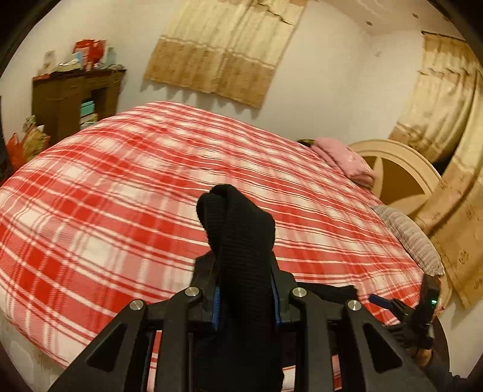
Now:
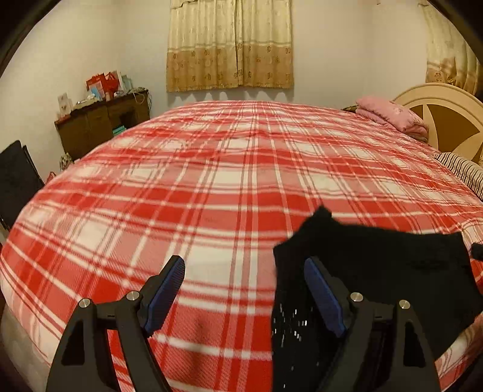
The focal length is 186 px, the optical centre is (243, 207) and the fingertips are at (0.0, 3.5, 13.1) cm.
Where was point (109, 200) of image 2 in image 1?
[105, 218]
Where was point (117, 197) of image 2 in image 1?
[112, 216]
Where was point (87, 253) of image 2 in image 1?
[97, 269]
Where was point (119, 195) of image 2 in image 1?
[113, 213]
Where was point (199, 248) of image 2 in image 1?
[188, 274]
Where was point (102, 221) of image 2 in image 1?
[105, 240]
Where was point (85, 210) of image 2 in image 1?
[86, 225]
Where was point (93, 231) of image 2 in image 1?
[99, 249]
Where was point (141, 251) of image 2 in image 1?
[147, 272]
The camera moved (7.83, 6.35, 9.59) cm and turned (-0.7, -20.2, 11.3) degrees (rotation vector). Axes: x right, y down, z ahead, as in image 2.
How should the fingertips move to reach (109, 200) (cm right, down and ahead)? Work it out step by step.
In image 1: (105, 218)
Lens distortion: significant, but it mostly cancels in the depth
Corrected for the turn = (105, 218) rotated by (0.7, 20.2, -11.3) degrees = (192, 231)
Parallax in x = 192 − 109 = 83 px
Pixels from centre = 192 − 243 = -51 px
Depth = (focal length × move right − pixels from centre × move ahead) ÷ parallax = (186 × 7.83 − (-51) × 9.59) ÷ 83 = (1456.38 − (-489.09)) ÷ 83 = 1945.47 ÷ 83 = 23.4 cm
Right of the camera ≈ -20.9 cm
Down from the camera ≈ -1.1 cm
From the fingertips = (right, down, depth) − fingertips = (-20.9, -1.1, 23.4) − (0.0, 3.5, 13.1) = (-20.9, -4.6, 10.3) cm
Between the fingers? no
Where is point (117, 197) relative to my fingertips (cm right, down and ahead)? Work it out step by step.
In image 1: (112, 216)
Lens distortion: significant, but it mostly cancels in the depth
Corrected for the turn = (112, 216) rotated by (0.7, 20.2, -11.3) degrees = (196, 228)
Parallax in x = 196 − 117 = 79 px
Pixels from centre = 196 − 243 = -47 px
Depth = (focal length × move right − pixels from centre × move ahead) ÷ parallax = (186 × 7.83 − (-47) × 9.59) ÷ 79 = (1456.38 − (-450.73)) ÷ 79 = 1907.11 ÷ 79 = 24.1 cm
Right of the camera ≈ -19.6 cm
Down from the camera ≈ -1.5 cm
From the fingertips = (right, down, depth) − fingertips = (-19.6, -1.5, 24.1) − (0.0, 3.5, 13.1) = (-19.6, -5.0, 11.0) cm
Between the fingers? no
